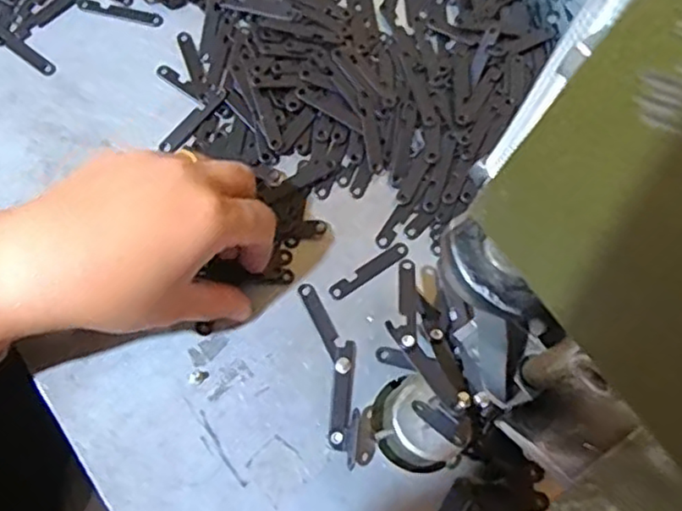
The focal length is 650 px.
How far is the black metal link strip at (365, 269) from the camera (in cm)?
35.7
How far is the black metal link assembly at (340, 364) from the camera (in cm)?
33.6
